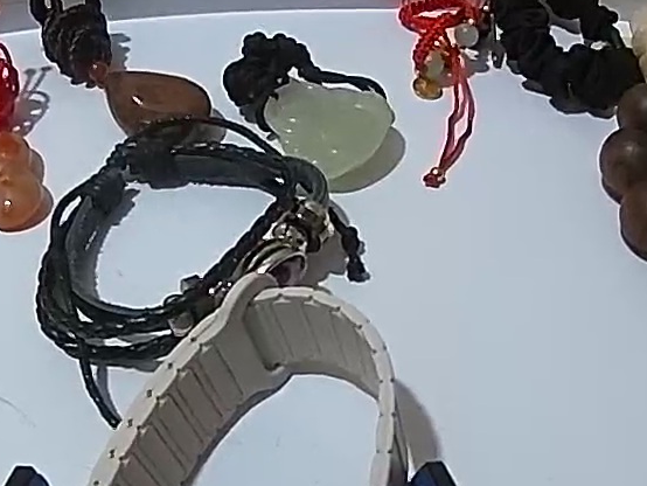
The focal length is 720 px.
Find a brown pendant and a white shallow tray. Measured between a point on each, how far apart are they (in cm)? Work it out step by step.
Brown pendant: at (138, 96), depth ≈ 19.8 cm
White shallow tray: at (605, 429), depth ≈ 14.5 cm
Gap across the image ≈ 14.0 cm
Depth gap = 19.8 − 14.5 = 5.3 cm
Distance = √(gap across the image² + depth gap²) = √(14.0² + 5.3²) = 15.0 cm
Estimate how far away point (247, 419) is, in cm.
15.0
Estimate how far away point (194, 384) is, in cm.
13.5
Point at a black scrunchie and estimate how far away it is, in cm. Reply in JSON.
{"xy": [585, 75], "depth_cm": 20.4}
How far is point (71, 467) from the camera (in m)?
0.143
